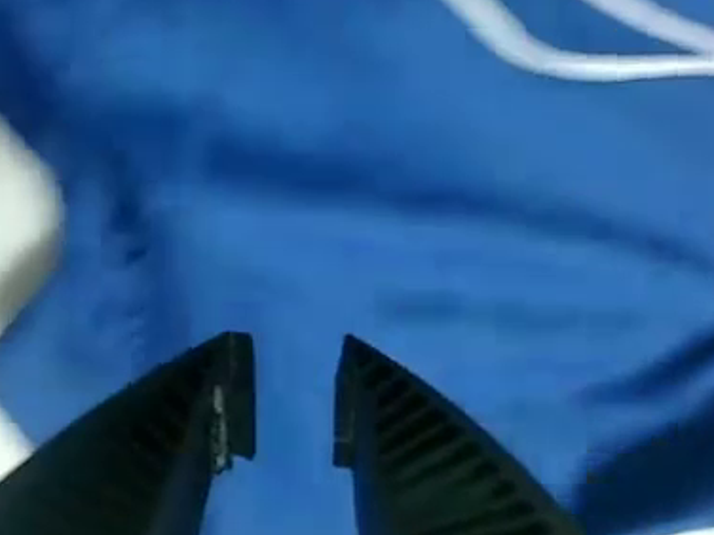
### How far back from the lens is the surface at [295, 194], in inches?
around 7.4 in

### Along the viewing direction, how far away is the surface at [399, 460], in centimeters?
around 10.3 cm

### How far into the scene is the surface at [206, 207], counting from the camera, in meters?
around 0.186 m

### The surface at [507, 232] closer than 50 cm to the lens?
yes

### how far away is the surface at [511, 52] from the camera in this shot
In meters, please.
around 0.182 m

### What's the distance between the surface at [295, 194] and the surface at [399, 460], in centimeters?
around 9.5 cm

